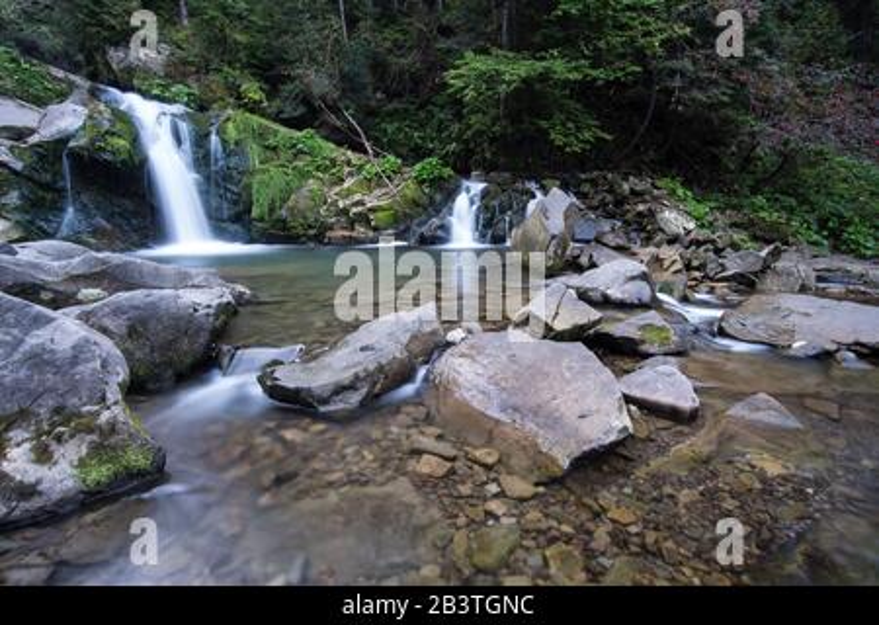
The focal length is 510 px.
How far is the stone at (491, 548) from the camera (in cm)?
222.7
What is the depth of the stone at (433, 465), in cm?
280.5
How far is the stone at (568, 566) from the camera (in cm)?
213.1
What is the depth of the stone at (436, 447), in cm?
297.8
